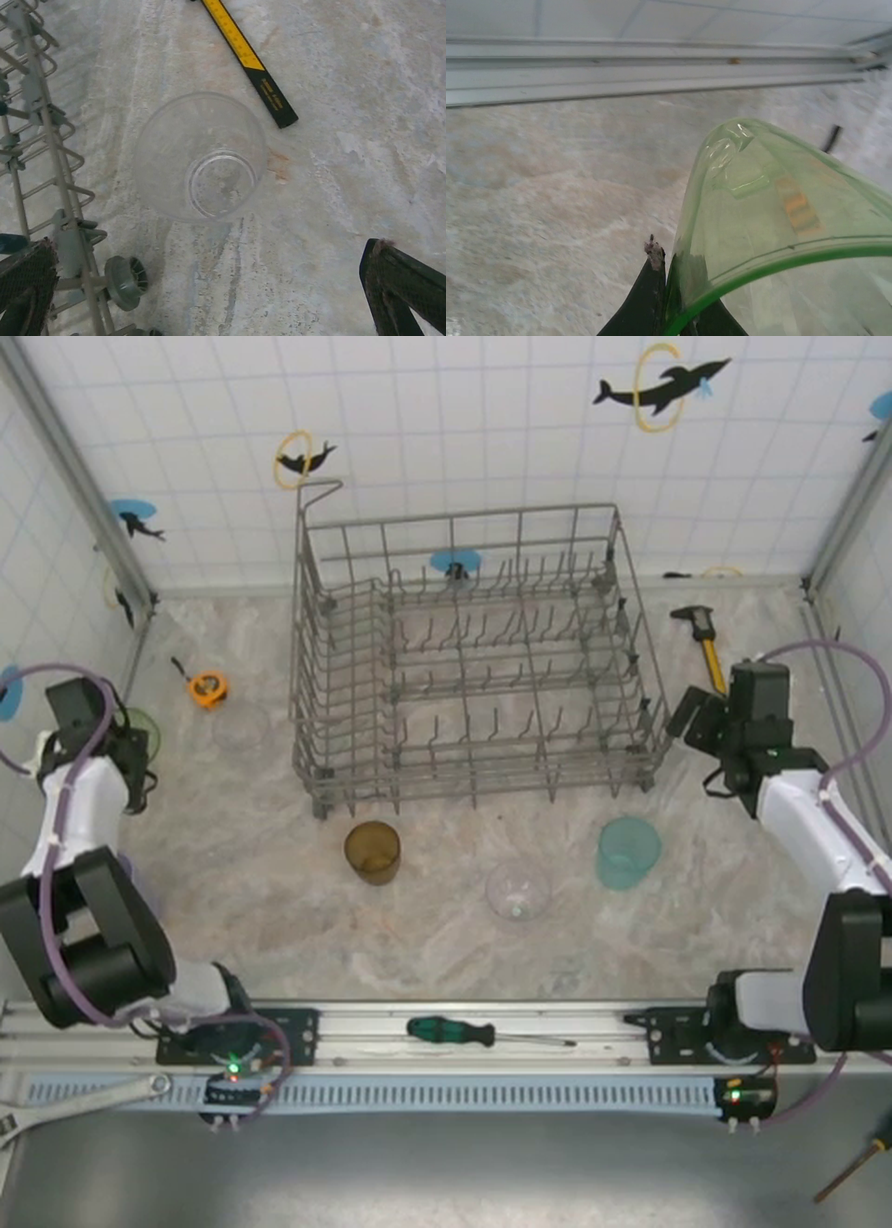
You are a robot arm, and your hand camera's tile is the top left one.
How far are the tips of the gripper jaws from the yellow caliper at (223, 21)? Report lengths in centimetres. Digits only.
24.0
